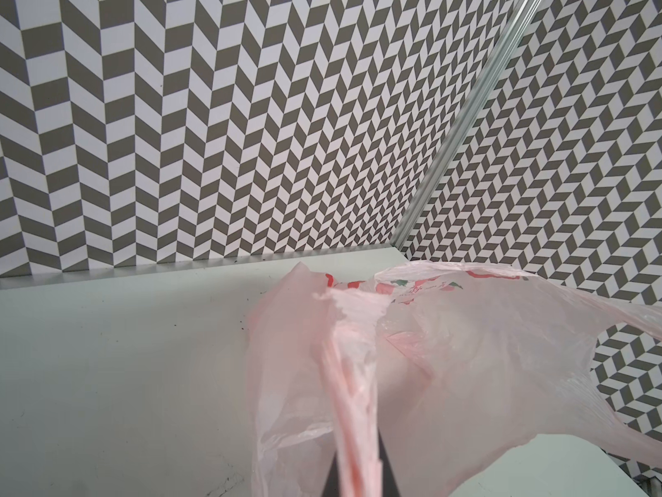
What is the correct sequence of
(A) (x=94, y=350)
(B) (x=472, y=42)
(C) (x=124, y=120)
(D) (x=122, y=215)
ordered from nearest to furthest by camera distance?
(A) (x=94, y=350) → (C) (x=124, y=120) → (D) (x=122, y=215) → (B) (x=472, y=42)

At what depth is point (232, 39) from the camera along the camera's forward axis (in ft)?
1.095

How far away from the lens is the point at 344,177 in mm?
565

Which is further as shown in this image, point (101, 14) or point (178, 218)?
point (178, 218)

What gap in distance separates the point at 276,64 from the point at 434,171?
0.484m

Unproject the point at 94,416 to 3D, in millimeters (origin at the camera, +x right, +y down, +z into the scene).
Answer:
(-215, 144, 256)

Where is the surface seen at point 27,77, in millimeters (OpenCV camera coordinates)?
(-262, -137, 266)

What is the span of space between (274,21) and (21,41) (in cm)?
22.9

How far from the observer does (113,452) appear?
0.792 feet

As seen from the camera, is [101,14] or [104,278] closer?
[101,14]

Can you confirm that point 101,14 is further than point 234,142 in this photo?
No

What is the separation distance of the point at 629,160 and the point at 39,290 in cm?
90.8

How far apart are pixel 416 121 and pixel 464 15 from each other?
0.171m

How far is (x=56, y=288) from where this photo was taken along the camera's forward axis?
336 millimetres

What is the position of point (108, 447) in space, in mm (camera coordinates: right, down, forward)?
(-194, 163, 242)

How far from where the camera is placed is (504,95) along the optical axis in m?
0.618

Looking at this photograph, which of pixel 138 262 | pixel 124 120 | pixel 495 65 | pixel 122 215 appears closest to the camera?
pixel 124 120

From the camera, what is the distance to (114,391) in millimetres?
276

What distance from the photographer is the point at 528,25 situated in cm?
57.2

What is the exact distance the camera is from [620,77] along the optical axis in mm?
487

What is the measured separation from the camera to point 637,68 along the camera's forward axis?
47.2 cm

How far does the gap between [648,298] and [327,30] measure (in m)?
0.697

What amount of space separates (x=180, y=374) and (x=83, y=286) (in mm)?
162
